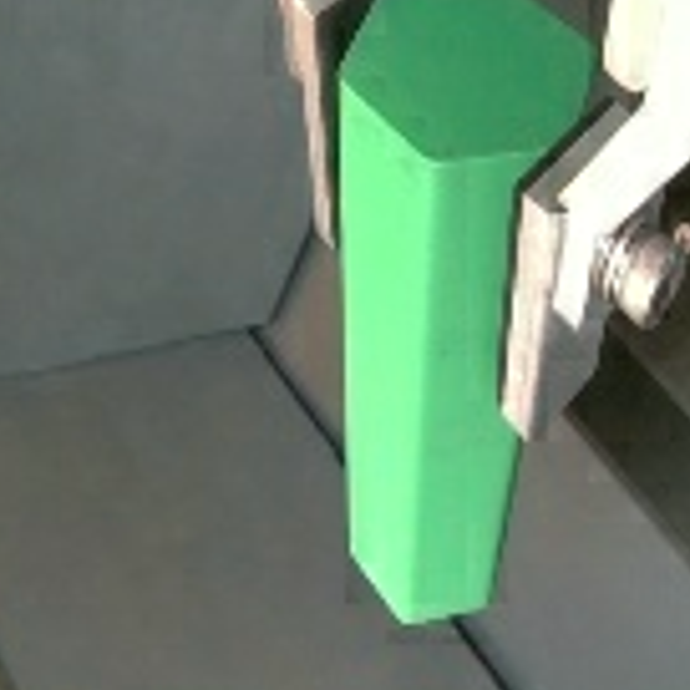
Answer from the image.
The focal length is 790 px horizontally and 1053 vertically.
Out of pixel x=677, y=362 and pixel x=169, y=449, closest to the camera is pixel x=677, y=362.
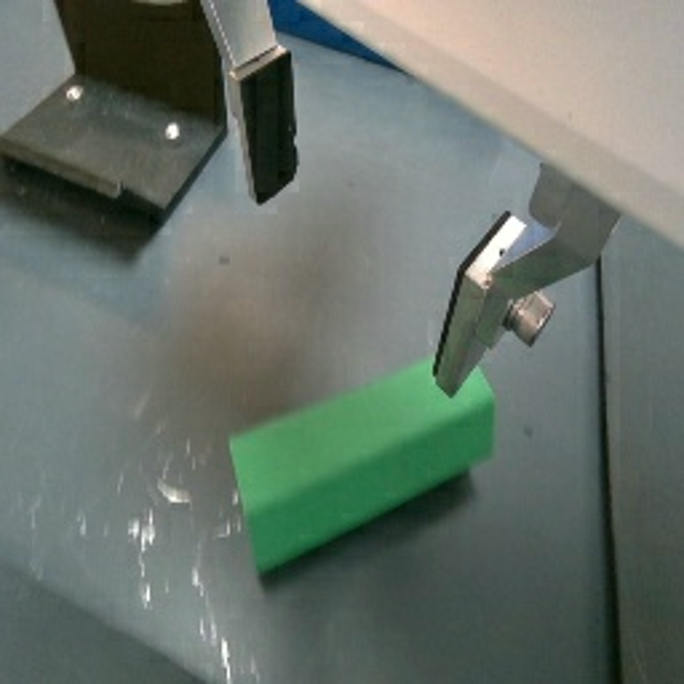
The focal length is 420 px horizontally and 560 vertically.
Out of the fixture at x=108, y=148 and pixel x=541, y=444, closest to the camera is pixel x=541, y=444.
